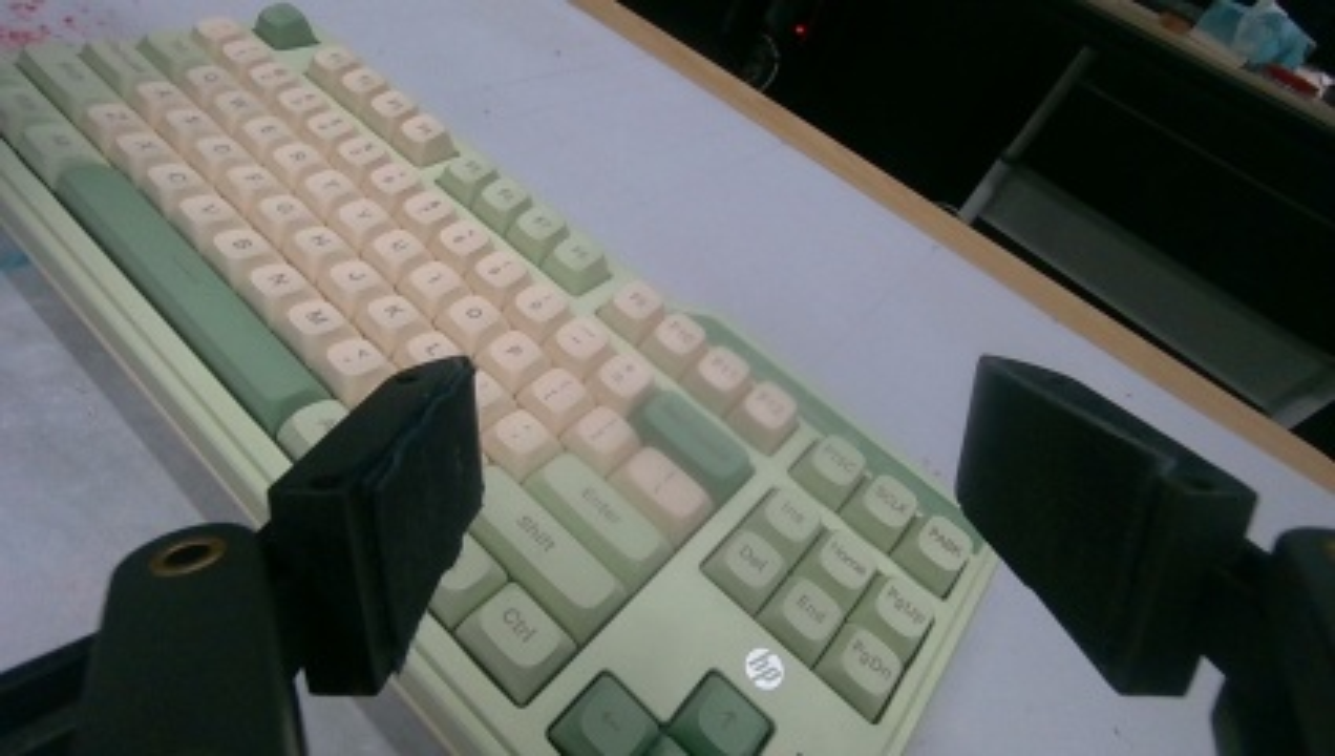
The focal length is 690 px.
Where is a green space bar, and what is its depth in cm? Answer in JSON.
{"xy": [218, 326], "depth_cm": 18.6}
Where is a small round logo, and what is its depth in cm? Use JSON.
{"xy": [763, 659], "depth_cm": 17.1}
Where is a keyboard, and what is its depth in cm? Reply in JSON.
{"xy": [716, 581], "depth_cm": 18.2}
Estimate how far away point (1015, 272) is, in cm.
44.3
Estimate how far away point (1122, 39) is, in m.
1.046
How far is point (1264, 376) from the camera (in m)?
1.388
